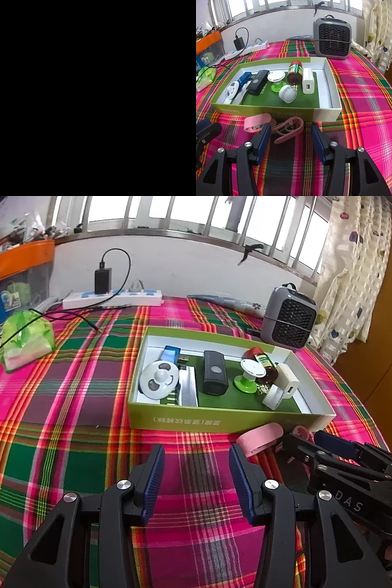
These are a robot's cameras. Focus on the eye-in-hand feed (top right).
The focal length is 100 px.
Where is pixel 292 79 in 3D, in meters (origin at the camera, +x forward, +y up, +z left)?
(0.191, 0.036, 0.004)

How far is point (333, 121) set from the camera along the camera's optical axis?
0.455ft

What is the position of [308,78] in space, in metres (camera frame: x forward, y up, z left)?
(0.158, 0.032, -0.025)

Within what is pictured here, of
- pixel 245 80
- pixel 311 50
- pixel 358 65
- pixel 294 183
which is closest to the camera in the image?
pixel 294 183

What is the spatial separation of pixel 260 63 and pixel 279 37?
443 mm

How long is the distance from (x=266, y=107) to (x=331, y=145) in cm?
9.2

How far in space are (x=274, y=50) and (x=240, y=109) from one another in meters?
0.318

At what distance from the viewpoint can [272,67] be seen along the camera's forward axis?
0.788 ft

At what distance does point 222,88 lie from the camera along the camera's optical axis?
181mm

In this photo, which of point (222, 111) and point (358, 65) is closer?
point (222, 111)

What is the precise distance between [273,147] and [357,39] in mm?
849

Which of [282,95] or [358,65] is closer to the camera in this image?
[282,95]

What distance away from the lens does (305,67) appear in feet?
0.761

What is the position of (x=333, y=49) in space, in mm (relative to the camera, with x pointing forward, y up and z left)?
(241, 144, -117)

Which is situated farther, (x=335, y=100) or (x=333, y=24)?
(x=333, y=24)

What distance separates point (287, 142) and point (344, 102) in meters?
0.121

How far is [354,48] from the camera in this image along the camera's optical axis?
364 mm

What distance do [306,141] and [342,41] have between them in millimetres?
270

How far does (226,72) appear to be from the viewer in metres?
0.295

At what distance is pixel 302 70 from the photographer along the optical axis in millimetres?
196

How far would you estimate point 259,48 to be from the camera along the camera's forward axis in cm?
39.3

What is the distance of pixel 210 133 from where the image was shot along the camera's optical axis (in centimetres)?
8.2

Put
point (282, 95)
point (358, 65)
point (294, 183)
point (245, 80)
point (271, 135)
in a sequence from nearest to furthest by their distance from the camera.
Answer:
1. point (294, 183)
2. point (271, 135)
3. point (282, 95)
4. point (245, 80)
5. point (358, 65)
